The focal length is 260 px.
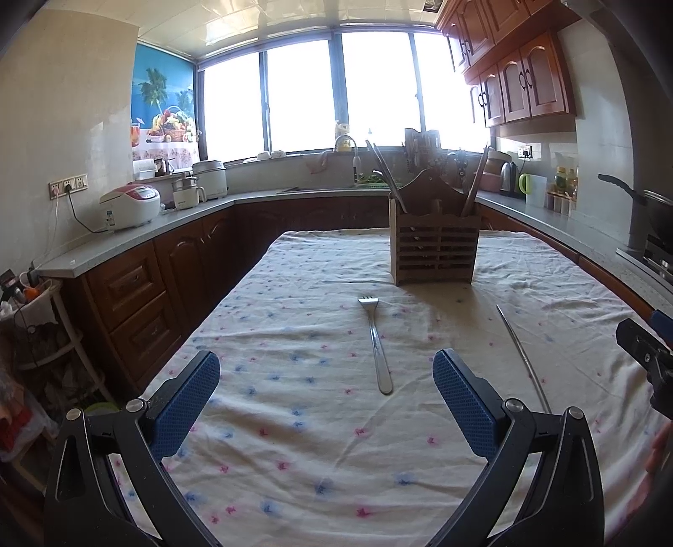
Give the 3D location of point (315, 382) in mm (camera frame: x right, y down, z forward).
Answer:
(-8, 102, 234)

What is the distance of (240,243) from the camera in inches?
63.64

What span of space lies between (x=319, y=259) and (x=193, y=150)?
214.6 centimetres

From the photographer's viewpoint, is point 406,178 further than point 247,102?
No

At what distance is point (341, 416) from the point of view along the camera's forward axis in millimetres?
194

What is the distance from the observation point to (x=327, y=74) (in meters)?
1.712

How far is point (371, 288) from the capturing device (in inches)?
16.04

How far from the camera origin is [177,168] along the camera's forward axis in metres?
1.765

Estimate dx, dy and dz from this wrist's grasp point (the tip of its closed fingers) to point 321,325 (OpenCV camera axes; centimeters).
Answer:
(-0.3, 2.7, 19.2)

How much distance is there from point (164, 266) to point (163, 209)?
674 millimetres

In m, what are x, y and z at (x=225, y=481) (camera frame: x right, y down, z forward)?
(-0.071, 0.149, 0.134)

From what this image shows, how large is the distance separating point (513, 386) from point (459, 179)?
174.6 cm

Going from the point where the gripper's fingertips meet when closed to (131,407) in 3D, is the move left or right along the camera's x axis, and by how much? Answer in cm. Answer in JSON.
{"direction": "left", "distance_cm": 6.2}

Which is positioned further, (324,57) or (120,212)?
(324,57)

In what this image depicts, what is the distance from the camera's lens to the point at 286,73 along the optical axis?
1756 millimetres

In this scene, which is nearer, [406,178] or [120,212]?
[120,212]

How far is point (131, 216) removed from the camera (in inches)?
37.76

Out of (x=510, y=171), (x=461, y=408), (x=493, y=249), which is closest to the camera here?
(x=461, y=408)

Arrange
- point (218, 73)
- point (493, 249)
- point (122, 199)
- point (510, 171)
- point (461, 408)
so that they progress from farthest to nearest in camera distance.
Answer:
point (218, 73) > point (510, 171) > point (122, 199) > point (493, 249) > point (461, 408)

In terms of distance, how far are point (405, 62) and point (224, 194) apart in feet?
6.150

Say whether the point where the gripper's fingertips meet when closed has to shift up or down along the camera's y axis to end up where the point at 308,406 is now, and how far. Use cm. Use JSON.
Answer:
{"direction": "down", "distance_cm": 7.9}

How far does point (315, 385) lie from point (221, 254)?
134.6 centimetres

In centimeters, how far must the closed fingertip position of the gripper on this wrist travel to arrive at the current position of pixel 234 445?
12.8

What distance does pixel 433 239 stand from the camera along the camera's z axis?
377 millimetres

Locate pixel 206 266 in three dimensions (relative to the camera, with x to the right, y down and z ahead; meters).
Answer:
(-0.620, -0.049, 1.276)

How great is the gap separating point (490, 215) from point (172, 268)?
1.480 meters

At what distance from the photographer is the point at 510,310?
305 millimetres
